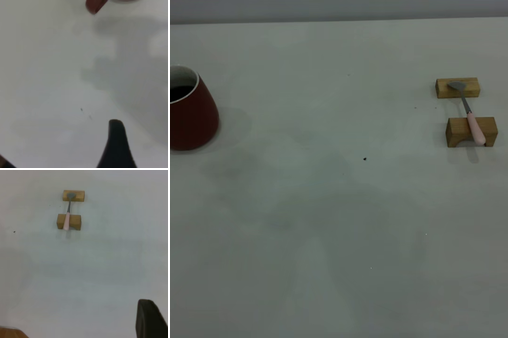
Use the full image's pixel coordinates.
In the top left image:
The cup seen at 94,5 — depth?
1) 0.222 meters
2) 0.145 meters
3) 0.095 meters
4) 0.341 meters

4)

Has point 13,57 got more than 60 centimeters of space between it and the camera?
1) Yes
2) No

2)

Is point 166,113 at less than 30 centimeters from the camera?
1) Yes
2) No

2)

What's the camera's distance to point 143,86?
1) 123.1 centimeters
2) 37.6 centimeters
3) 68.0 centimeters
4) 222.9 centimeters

2)

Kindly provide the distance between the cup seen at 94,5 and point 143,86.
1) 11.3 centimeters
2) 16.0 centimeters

2)

